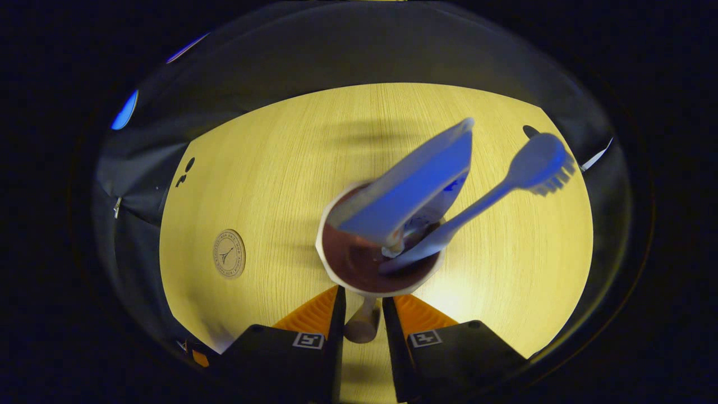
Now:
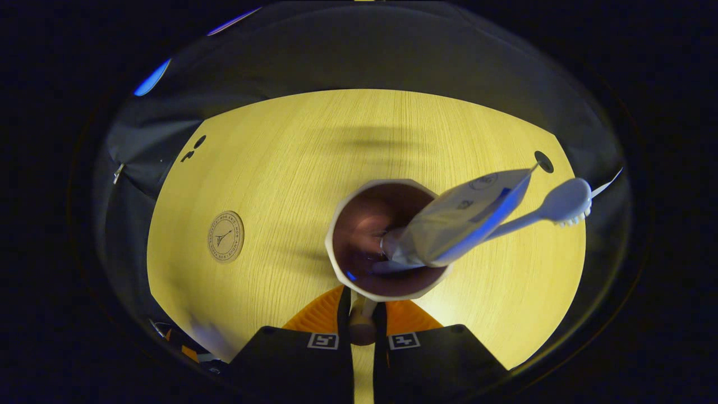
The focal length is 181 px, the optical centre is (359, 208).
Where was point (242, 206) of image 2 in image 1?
[238, 223]
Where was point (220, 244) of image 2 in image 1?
[225, 261]
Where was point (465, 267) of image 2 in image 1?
[463, 256]
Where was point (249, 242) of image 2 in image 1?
[251, 257]
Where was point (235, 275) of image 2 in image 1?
[244, 289]
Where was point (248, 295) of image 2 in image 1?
[258, 306]
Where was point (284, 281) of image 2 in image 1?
[289, 289]
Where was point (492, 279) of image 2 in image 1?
[496, 266]
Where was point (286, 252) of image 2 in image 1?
[285, 262]
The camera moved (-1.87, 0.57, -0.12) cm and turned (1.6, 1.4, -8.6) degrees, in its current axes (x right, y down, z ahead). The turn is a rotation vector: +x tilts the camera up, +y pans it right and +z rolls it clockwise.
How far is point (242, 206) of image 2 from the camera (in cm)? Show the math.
Same point in image 1: (238, 223)
Lens distortion: too large to triangulate
Depth ≈ 23.4 cm
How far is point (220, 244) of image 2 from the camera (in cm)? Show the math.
Same point in image 1: (225, 261)
Lens distortion: too large to triangulate
Depth ≈ 21.4 cm
